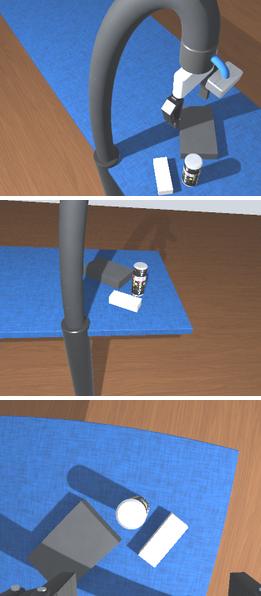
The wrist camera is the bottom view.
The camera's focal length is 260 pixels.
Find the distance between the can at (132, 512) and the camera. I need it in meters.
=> 0.433
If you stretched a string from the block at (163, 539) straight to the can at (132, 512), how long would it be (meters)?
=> 0.133
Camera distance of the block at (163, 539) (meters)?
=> 0.531
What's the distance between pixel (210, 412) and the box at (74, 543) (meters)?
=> 1.155
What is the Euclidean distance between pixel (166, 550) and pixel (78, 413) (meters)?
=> 1.164
